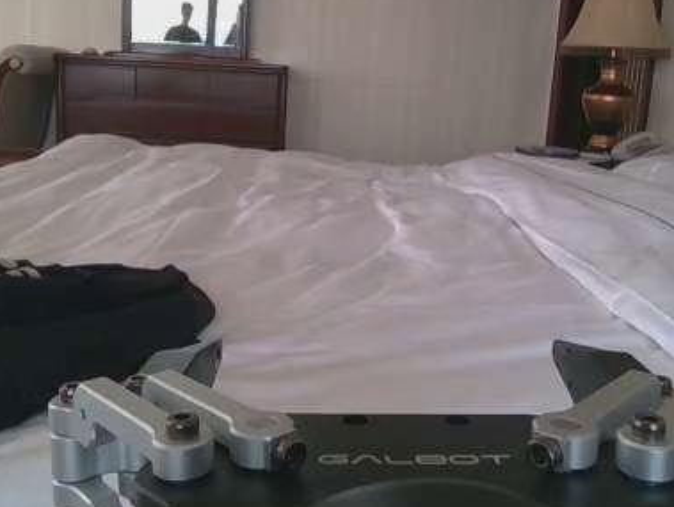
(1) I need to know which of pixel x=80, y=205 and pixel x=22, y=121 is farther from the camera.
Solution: pixel x=22, y=121
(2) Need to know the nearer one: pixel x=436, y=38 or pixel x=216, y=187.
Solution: pixel x=216, y=187
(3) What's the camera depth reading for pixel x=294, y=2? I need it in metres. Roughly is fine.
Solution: 3.8 m
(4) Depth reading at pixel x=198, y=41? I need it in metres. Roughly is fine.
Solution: 3.8 m
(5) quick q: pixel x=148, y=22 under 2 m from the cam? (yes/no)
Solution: no
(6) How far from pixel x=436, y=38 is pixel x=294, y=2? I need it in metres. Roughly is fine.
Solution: 0.8 m
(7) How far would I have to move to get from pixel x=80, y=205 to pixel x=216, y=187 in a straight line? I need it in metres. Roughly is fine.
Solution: 0.3 m
